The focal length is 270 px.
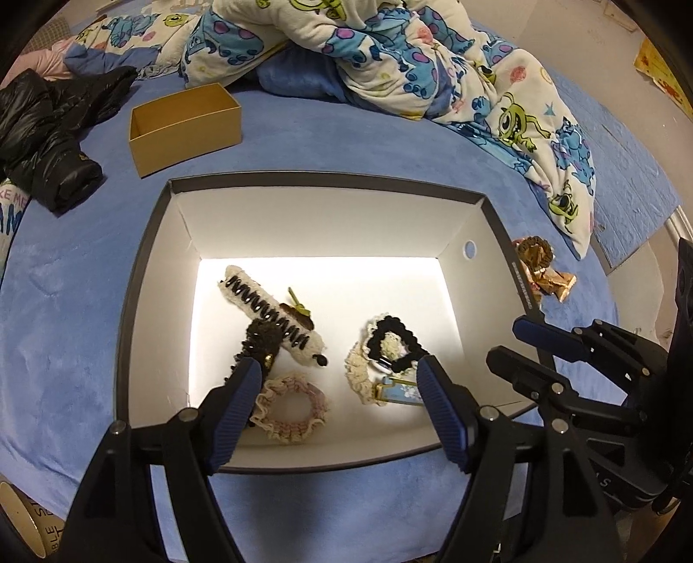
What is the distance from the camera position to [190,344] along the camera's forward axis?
9.25 inches

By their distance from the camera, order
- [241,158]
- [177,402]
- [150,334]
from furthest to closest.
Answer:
[241,158]
[177,402]
[150,334]

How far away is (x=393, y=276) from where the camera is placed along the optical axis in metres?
0.314

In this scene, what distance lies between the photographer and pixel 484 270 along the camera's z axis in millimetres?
251

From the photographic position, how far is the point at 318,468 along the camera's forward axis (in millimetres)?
109

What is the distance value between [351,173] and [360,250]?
107 millimetres

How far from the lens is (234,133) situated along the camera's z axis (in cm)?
38.3

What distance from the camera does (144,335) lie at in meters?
0.146

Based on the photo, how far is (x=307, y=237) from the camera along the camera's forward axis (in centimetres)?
27.3

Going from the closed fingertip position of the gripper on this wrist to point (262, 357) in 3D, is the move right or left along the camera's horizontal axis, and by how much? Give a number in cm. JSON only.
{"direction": "left", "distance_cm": 6.5}

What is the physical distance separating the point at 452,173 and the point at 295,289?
1.346 ft

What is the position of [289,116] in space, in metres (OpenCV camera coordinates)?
(-0.108, -0.373, 0.476)

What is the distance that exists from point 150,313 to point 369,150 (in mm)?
449

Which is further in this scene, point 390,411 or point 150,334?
point 390,411

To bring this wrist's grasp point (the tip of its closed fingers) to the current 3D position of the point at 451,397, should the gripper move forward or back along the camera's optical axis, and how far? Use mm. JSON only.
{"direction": "back", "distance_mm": 52}

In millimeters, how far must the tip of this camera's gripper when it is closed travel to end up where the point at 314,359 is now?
109

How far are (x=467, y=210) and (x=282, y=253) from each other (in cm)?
21.0

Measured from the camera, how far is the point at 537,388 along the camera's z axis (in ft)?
0.335

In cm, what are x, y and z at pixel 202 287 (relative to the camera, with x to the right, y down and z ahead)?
(-15.0, -0.3, 26.4)

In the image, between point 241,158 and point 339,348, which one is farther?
point 241,158

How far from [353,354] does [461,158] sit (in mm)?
520

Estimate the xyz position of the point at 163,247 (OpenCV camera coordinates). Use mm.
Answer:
(-144, -35, 181)

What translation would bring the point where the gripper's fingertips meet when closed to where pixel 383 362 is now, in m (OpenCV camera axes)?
(0.042, 0.034, 0.113)

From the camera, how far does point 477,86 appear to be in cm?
51.5

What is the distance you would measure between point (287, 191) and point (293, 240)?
6.5 cm

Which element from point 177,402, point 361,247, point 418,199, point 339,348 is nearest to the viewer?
point 177,402
